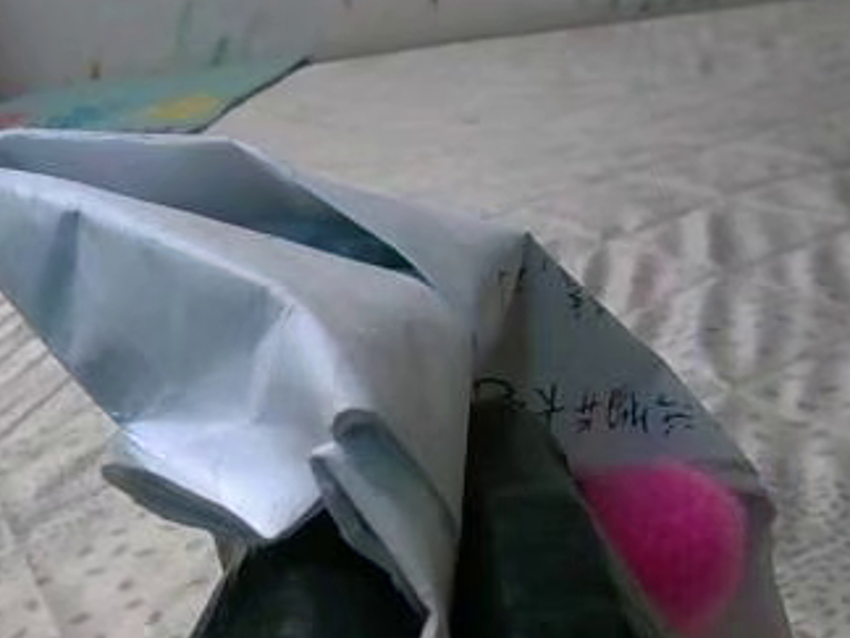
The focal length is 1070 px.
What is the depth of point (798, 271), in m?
0.550
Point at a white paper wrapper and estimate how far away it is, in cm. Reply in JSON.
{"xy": [287, 334], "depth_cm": 7.1}
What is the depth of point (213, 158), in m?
0.088
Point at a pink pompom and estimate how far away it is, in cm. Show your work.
Pixel: (670, 518)
Edges: (638, 466), (728, 601)
Size in the image = sqrt((728 - 638)^2 + (601 - 466)^2) = 162 px
True size ≈ 1.7 cm
Depth = focal length * true size / size in the image = 1070 * 1.7 / 162 = 11.2 cm
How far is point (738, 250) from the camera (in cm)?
58.9
